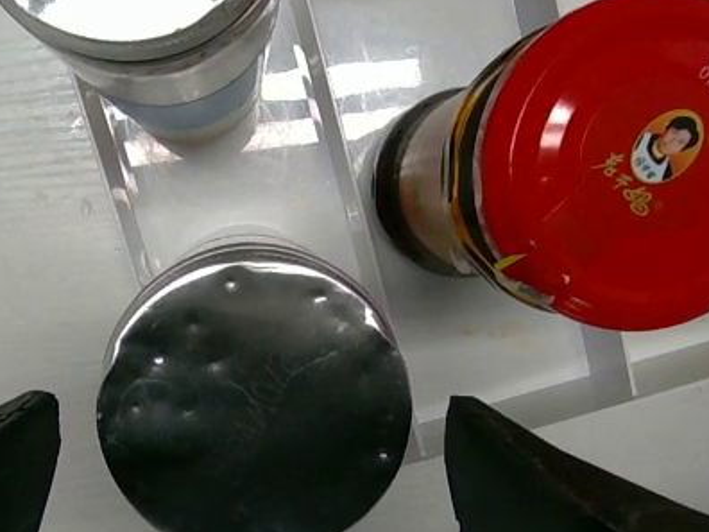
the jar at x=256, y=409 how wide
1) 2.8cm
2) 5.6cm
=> 2
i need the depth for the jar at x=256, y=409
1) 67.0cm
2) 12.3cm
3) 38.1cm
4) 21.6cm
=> 2
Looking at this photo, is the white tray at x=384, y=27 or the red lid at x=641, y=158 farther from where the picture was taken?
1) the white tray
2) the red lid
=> 1
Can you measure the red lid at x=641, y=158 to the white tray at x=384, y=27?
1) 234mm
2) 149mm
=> 2
